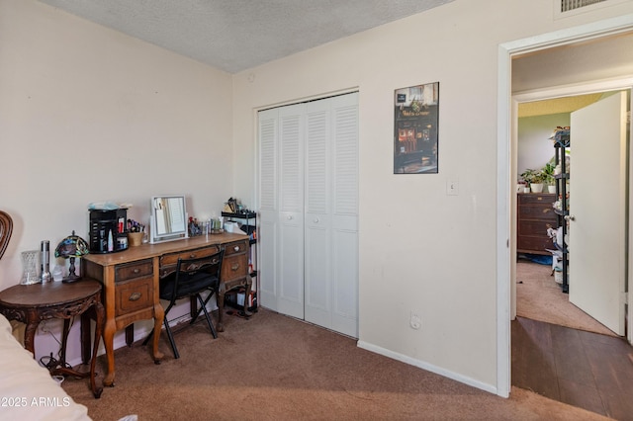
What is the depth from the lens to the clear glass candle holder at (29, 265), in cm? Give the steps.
Edges: (29, 250), (29, 284)
Actual span across the line of sight ≈ 22.3 cm
Span in the image = 284 − 250 = 34 px
Focal length ≈ 320 px
Distance from the camera = focal length × actual span / span in the image = 320 × 22.3 / 34 = 209.9 cm
